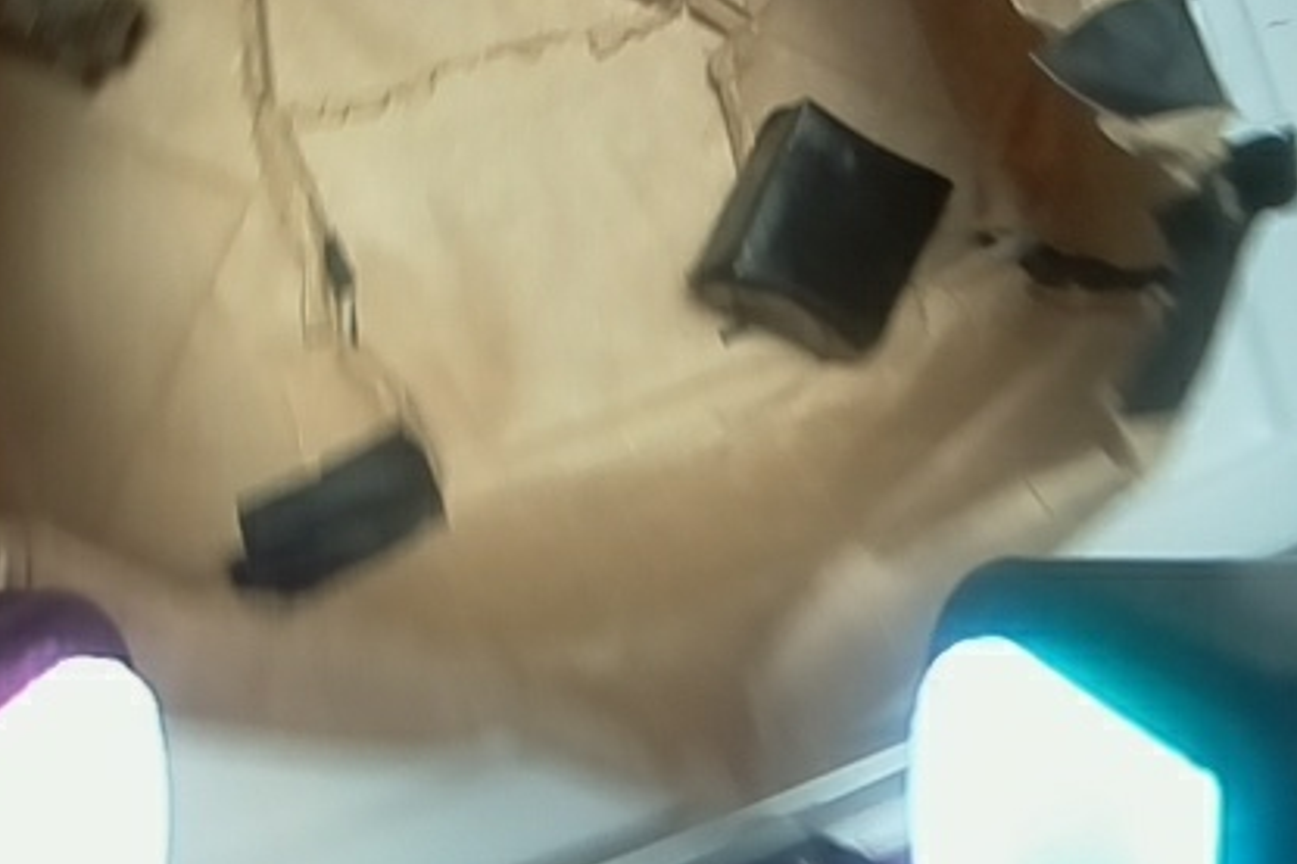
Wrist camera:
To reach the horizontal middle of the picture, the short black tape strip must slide right.
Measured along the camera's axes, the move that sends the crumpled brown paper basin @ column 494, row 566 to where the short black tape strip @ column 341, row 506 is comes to 3.7 centimetres to the left, 1.1 centimetres up and 1.3 centimetres forward.
